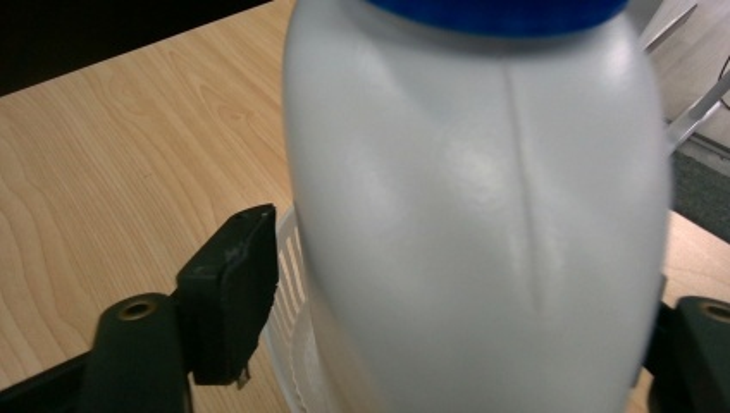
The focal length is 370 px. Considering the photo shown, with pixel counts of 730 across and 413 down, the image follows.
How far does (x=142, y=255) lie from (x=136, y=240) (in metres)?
0.014

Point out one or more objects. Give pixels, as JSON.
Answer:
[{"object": "bottle", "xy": [482, 214]}]

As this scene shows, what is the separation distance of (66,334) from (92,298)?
2.3 centimetres

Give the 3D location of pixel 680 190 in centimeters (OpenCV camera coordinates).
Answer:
(90.4, -4.9, 105.5)

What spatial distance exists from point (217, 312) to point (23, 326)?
248 millimetres

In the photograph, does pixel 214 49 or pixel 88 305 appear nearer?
pixel 88 305

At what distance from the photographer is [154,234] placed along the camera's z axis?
0.264m

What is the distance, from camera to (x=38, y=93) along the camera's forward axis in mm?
353

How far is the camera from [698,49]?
1.455 meters

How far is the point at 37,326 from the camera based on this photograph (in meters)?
0.225

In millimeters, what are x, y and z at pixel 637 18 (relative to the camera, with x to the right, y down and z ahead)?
(851, -588, 1150)

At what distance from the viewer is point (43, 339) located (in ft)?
0.724

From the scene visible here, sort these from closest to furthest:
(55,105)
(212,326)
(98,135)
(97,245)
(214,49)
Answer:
(212,326)
(97,245)
(98,135)
(55,105)
(214,49)

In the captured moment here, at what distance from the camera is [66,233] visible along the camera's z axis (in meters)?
0.264

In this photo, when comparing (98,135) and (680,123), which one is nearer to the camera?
(98,135)

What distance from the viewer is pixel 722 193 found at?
3.449 feet

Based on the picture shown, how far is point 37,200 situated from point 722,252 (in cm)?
50.7

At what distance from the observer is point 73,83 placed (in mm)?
363
